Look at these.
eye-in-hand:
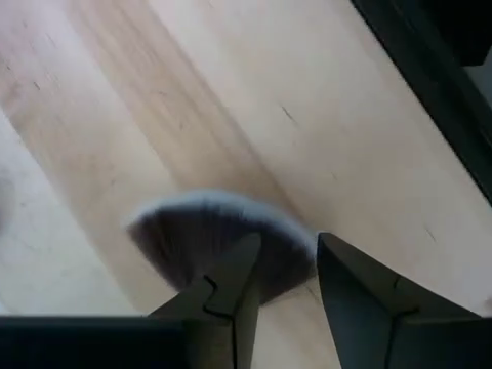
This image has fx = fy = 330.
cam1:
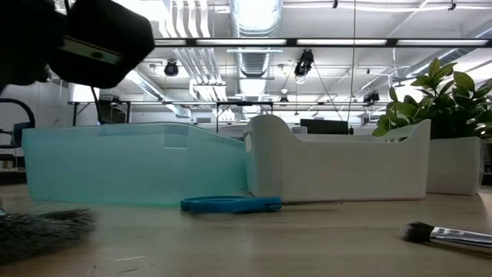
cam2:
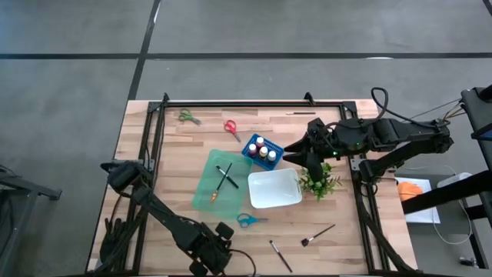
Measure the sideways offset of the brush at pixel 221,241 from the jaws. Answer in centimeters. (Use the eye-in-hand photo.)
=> left 2.5 centimetres
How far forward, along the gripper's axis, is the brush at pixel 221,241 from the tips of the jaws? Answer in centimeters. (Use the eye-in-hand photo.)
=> 1.7 centimetres
